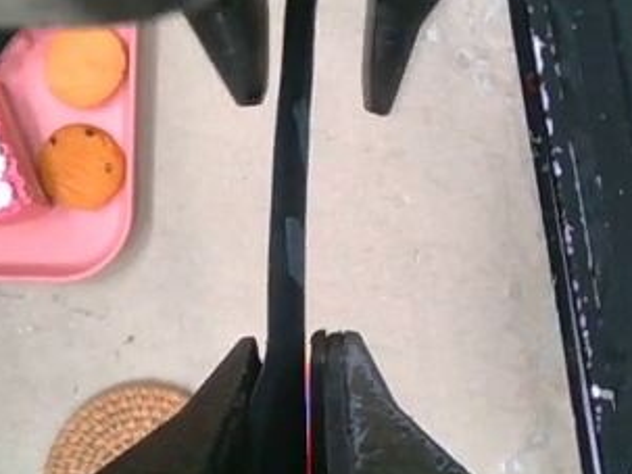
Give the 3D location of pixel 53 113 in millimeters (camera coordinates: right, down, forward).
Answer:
(-130, -62, 450)

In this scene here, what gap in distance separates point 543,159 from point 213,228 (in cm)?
16.6

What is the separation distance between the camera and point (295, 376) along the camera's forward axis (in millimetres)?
126

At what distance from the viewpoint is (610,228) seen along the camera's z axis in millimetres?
431

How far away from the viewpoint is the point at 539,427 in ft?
1.417

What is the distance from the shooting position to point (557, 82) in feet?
1.431

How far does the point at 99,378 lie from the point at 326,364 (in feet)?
1.113

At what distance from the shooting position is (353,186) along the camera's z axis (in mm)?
442

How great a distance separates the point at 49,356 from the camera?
1.468 feet

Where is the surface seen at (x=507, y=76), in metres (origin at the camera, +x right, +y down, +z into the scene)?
(0.096, -0.080, 0.441)

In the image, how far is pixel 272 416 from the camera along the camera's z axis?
11.2 centimetres

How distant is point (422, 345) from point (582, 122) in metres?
0.135

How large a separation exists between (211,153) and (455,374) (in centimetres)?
16.2

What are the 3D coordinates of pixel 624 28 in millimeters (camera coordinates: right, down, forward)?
(153, -103, 433)

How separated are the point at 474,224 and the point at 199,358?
0.150 meters

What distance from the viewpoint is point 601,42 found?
0.434 metres

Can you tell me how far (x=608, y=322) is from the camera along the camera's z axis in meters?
0.430

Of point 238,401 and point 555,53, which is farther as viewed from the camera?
point 555,53

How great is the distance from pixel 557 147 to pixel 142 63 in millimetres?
211

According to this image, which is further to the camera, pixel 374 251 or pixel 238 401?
pixel 374 251
